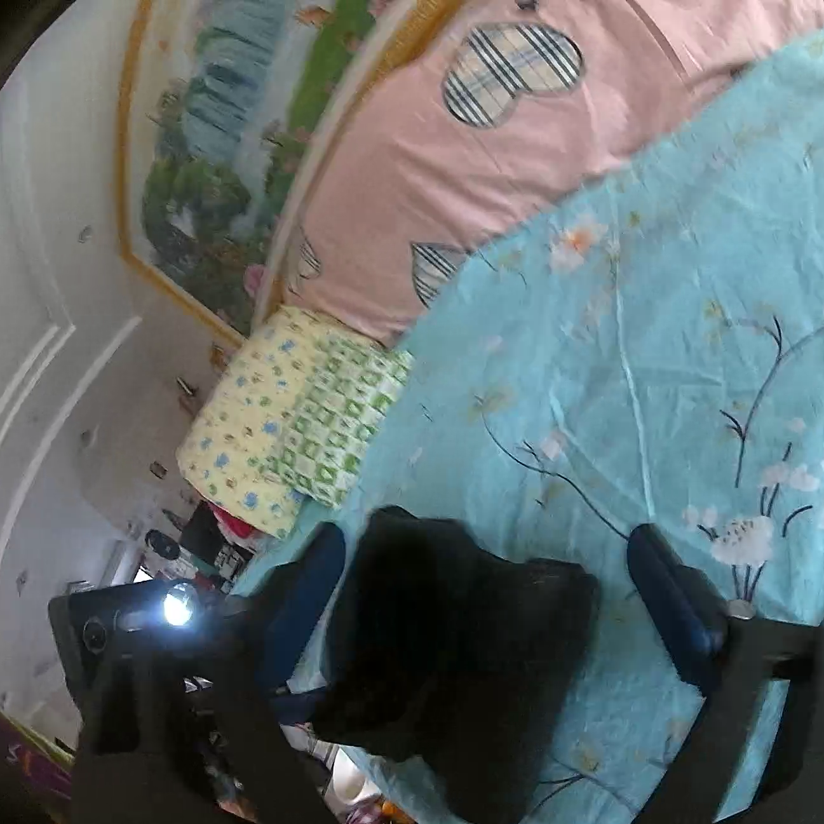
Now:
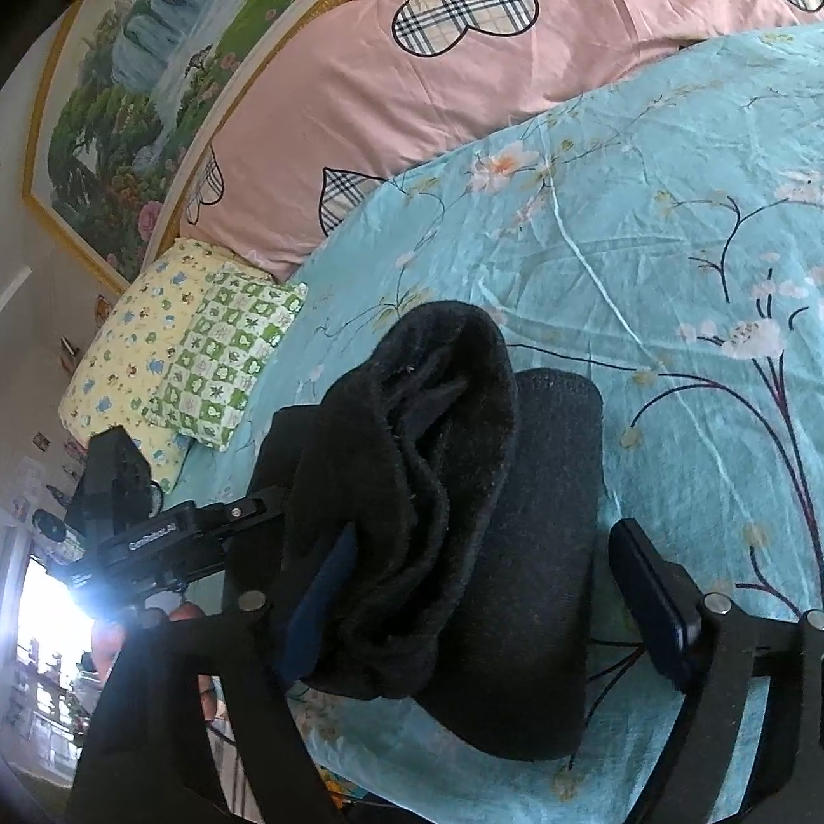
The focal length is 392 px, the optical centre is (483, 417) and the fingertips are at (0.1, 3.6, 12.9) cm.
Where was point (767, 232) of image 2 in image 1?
[803, 381]
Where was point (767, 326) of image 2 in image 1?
[762, 526]
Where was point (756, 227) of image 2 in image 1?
[794, 370]
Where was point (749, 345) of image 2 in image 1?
[736, 548]
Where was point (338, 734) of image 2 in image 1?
[392, 774]
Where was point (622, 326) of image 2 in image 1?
[644, 491]
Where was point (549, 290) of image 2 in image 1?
[600, 421]
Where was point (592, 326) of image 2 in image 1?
[622, 481]
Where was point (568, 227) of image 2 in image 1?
[625, 340]
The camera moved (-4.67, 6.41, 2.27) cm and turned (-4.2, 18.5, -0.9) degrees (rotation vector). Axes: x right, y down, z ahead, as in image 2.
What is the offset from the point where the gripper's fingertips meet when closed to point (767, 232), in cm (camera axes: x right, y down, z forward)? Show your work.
Match in image 1: (803, 381)
Lens distortion: too large to triangulate
Depth ≈ 13.3 cm
Right of the camera ≈ 13.4 cm
Down from the camera ≈ -8.8 cm
From the fingertips = (right, down, depth) - fingertips = (13.4, -8.8, 13.3) - (0.1, 3.6, 12.9) = (13.3, -12.4, 0.4) cm
Would the fingertips close on that exact spot? no
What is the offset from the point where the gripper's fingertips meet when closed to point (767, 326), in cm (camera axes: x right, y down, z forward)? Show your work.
Match in image 1: (762, 526)
Lens distortion: too large to triangulate
Depth ≈ 11.3 cm
Right of the camera ≈ 10.4 cm
Down from the camera ≈ -3.4 cm
From the fingertips = (right, down, depth) - fingertips = (10.4, -3.4, 11.3) - (0.1, 3.6, 12.9) = (10.3, -7.0, -1.6) cm
Would the fingertips close on that exact spot? no
